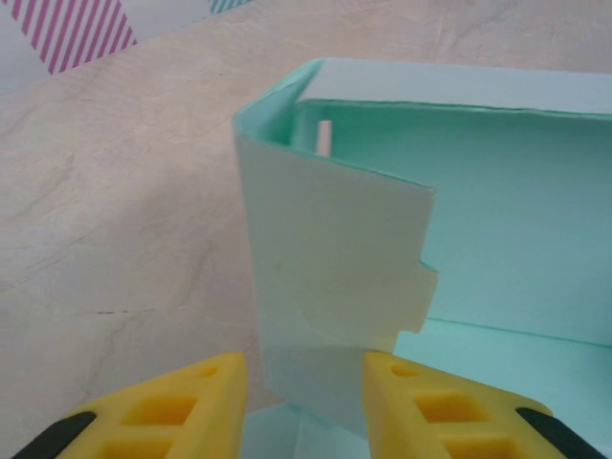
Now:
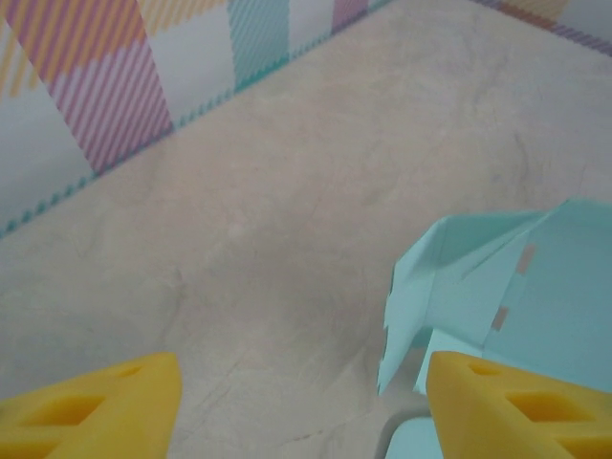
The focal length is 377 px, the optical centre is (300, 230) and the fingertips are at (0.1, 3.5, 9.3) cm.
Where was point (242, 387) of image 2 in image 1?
[75, 259]
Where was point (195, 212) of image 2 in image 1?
[113, 112]
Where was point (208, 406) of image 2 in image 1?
[38, 269]
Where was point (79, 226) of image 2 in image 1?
[10, 112]
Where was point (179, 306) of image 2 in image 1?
[58, 184]
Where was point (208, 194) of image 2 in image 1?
[133, 98]
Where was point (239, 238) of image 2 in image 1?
[140, 136]
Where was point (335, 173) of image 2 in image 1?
[263, 90]
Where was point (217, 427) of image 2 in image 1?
[36, 287]
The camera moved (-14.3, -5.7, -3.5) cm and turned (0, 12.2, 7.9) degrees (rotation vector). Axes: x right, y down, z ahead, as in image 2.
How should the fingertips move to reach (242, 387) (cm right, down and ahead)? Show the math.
Match in image 1: (75, 259)
Lens distortion: small
With the camera's turn undone = (75, 259) rotated by (0, -12.2, -7.9) degrees = (-44, 306)
Parallax in x = -44 − 242 = -286 px
Pixels from centre = -44 − 300 = -344 px
Depth = (focal length × move right − pixels from centre × move ahead) / parallax = (377 × (-14.3) − (-344) × (-3.5)) / (-286) = (-5391.1 − 1204) / (-286) = -6595.1 / (-286) = 23.1 cm
Right of the camera = (x − centre x) × depth / focal length = (242 − 300) × 23.1 / 377 = -3.6 cm
Down from the camera = (y − centre y) × depth / focal length = (387 − 230) × 23.1 / 377 = 9.6 cm
From the fingertips = (right, down, depth) − fingertips = (-3.6, 9.6, 23.1) − (0.1, 3.5, 9.3) = (-3.7, 6.1, 13.8) cm
Between the fingers? no
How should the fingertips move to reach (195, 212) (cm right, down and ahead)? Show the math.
Match in image 1: (113, 112)
Lens distortion: small
With the camera's turn undone = (113, 112) rotated by (0, -12.2, -7.9) degrees = (-18, 131)
Parallax in x = -18 − 195 = -213 px
Pixels from centre = -18 − 300 = -318 px
Depth = (focal length × move right − pixels from centre × move ahead) / parallax = (377 × (-14.3) − (-318) × (-3.5)) / (-213) = (-5391.1 − 1113) / (-213) = -6504.1 / (-213) = 30.5 cm
Right of the camera = (x − centre x) × depth / focal length = (195 − 300) × 30.5 / 377 = -8.5 cm
Down from the camera = (y − centre y) × depth / focal length = (212 − 230) × 30.5 / 377 = -1.5 cm
From the fingertips = (right, down, depth) − fingertips = (-8.5, -1.5, 30.5) − (0.1, 3.5, 9.3) = (-8.6, -5.0, 21.2) cm
Between the fingers? no
